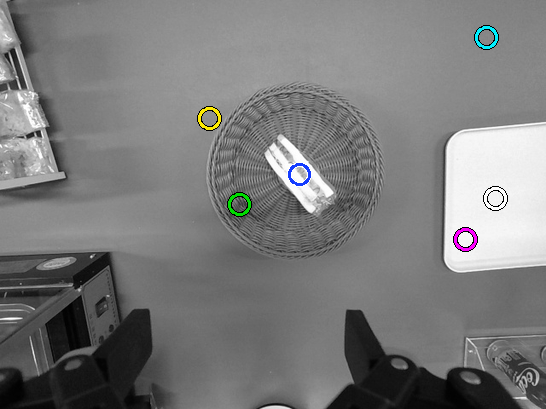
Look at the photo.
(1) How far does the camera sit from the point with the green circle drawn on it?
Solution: 59.7 centimetres.
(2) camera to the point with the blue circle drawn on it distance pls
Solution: 50.6 centimetres.
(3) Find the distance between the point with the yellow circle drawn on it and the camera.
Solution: 58.3 centimetres.
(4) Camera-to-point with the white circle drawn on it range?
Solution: 60.1 centimetres.
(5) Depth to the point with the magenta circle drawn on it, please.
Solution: 61.9 centimetres.
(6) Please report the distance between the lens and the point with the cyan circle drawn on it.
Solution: 54.3 centimetres.
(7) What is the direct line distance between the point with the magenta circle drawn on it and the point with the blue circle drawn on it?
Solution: 35.7 centimetres.
